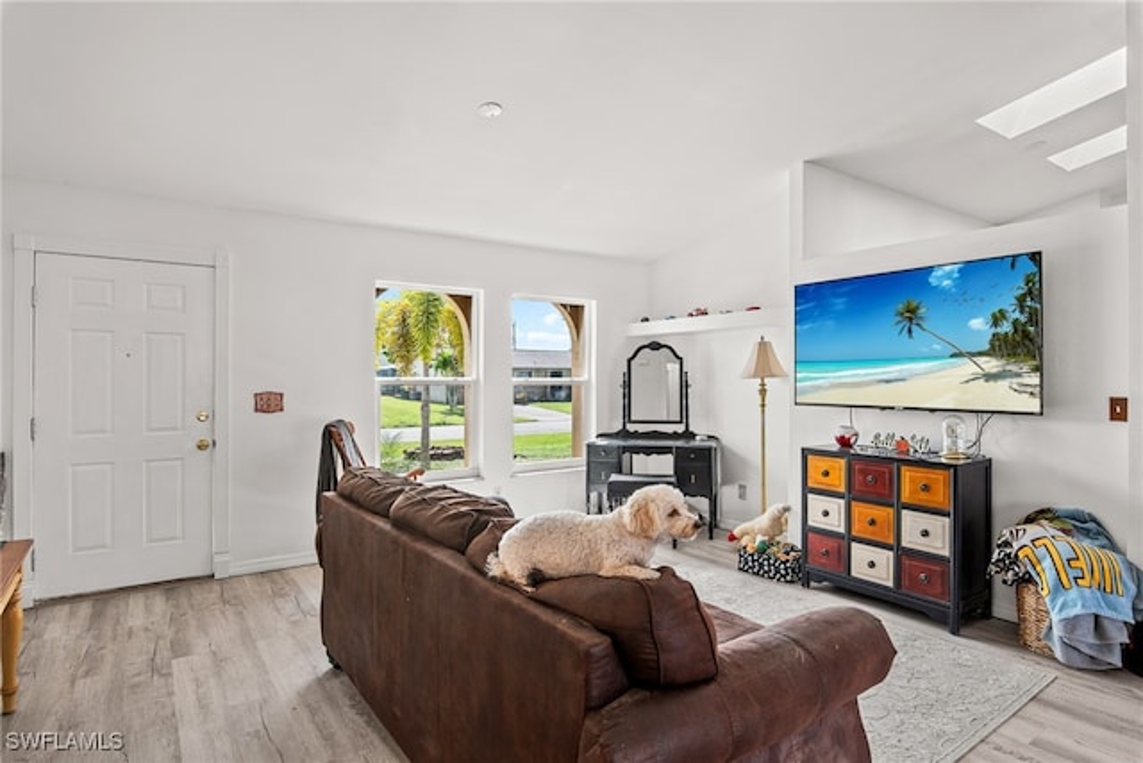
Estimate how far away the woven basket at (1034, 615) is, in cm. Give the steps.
Edges: (1029, 582), (1037, 654)
Real size ≈ 33.8 cm
Size in the image = sqrt((1037 - 1029)^2 + (654 - 582)^2) = 72 px
Focal length ≈ 630 px
Depth = focal length * real size / size in the image = 630 * 33.8 / 72 = 295.8 cm
